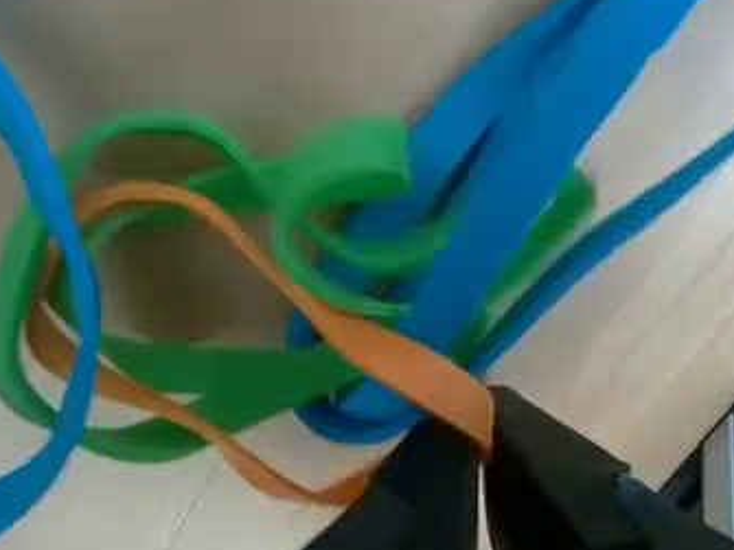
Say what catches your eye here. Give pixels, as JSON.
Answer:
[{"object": "orange rubber band", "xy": [334, 338]}]

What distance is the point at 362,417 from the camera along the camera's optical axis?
0.095 meters

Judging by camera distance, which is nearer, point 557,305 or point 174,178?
point 174,178

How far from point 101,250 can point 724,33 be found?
0.260ft

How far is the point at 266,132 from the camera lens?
7.7 cm

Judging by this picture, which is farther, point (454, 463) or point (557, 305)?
point (557, 305)

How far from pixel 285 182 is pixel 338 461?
49 mm

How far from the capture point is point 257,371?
3.37 inches

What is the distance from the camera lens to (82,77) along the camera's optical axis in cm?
6.9

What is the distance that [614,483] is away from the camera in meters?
0.071

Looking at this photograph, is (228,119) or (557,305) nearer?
(228,119)

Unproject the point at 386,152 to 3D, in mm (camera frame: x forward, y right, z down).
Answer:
(77, 2, -13)

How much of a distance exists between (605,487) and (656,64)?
52 millimetres

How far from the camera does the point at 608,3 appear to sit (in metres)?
0.071

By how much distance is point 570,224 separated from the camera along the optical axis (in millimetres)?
91

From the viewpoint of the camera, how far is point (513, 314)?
9.6 centimetres

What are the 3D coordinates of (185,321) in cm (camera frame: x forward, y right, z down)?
(8.8, -2.2, 0.6)

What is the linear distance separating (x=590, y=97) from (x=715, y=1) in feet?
0.086
